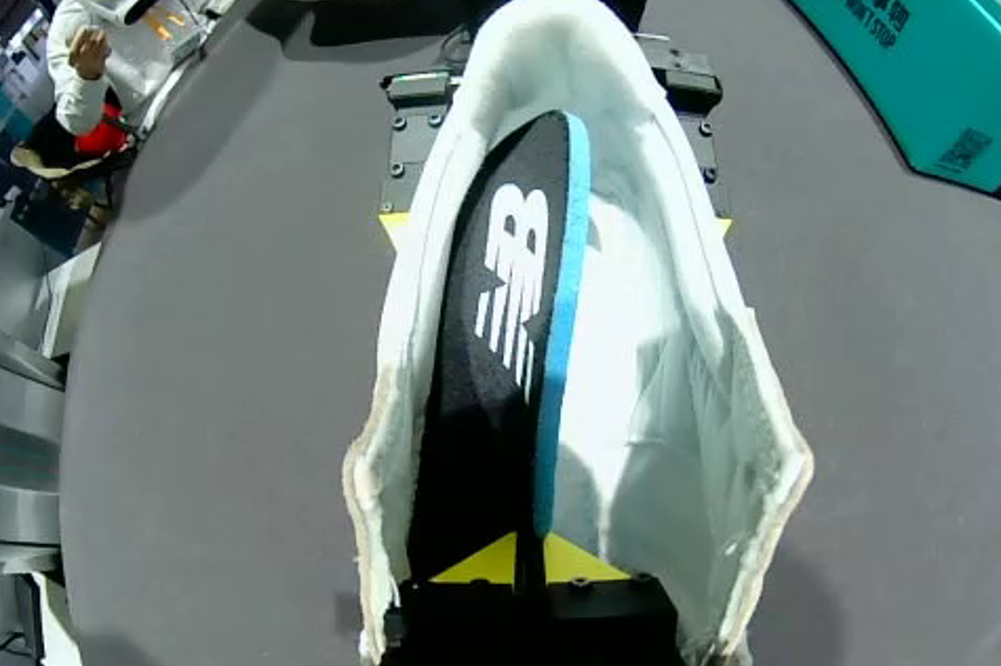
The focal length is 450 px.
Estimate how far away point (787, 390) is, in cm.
17.1
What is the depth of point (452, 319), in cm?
10.8
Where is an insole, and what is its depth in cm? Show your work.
Location: (517, 245)
Edges: (438, 339), (565, 355)
Apparent size = √((565 - 438)² + (355 - 339)²) = 128 px
Actual size ≈ 3.1 cm
Distance from the camera = focal length × actual size / apparent size = 450 × 3.1 / 128 = 10.9 cm
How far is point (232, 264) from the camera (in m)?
0.202
